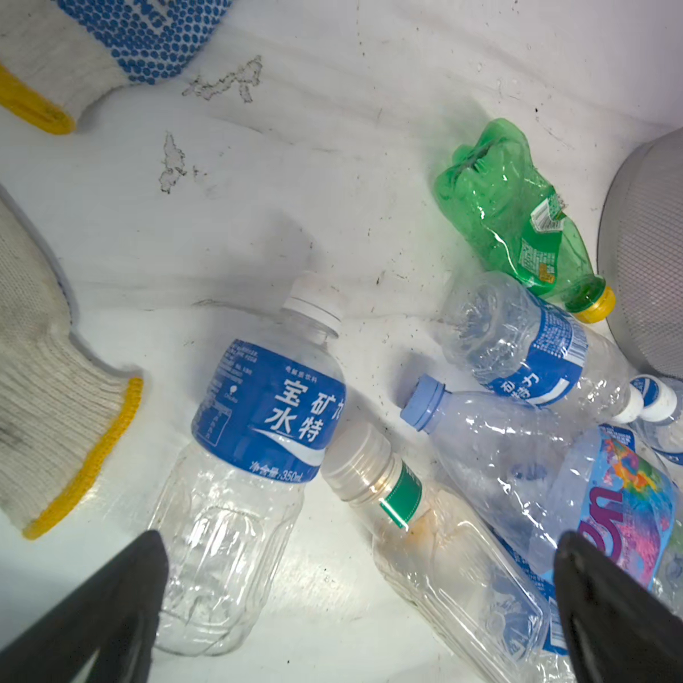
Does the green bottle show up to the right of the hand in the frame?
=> Yes.
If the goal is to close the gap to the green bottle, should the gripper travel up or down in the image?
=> up
